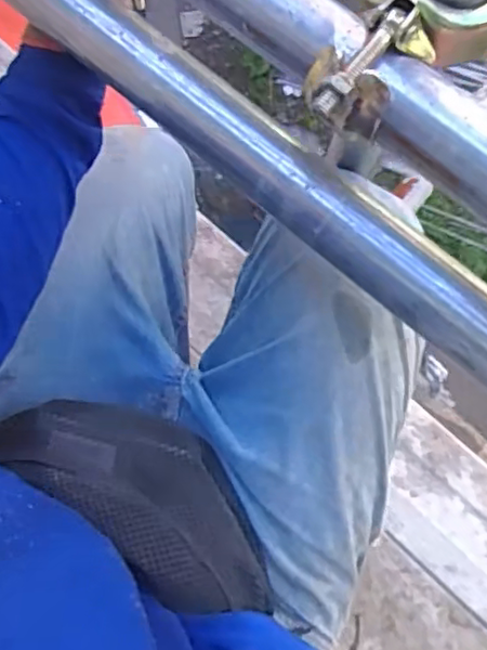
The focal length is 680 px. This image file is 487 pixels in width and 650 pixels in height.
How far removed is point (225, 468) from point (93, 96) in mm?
286

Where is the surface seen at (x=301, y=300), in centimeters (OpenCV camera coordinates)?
(4.4, -2.0, 51.7)

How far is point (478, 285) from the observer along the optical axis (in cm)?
38.2

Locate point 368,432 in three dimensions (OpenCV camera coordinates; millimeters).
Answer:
(93, 78, 514)

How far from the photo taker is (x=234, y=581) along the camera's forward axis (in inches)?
17.89

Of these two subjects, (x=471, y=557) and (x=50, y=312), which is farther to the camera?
(x=471, y=557)

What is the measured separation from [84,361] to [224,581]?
0.217 meters

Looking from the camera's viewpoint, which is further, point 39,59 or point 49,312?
point 49,312

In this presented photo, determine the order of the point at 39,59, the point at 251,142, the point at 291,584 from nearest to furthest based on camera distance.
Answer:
the point at 251,142 → the point at 39,59 → the point at 291,584

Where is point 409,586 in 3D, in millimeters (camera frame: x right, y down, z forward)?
(207, 319, 884)

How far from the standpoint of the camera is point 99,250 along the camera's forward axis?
0.595 meters

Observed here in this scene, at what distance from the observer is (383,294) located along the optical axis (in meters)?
0.388

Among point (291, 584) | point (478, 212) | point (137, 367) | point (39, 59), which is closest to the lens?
point (478, 212)

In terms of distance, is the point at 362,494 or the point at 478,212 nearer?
the point at 478,212

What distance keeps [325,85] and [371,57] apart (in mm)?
28

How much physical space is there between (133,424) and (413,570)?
51.3cm

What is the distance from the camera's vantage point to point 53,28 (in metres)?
0.417

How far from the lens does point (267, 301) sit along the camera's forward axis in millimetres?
537

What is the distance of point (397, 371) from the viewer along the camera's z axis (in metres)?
0.524

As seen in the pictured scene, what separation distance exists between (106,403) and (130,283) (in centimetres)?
10.4

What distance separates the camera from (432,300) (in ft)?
1.236

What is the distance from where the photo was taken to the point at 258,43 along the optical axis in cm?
35.6

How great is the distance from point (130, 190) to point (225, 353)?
0.189m
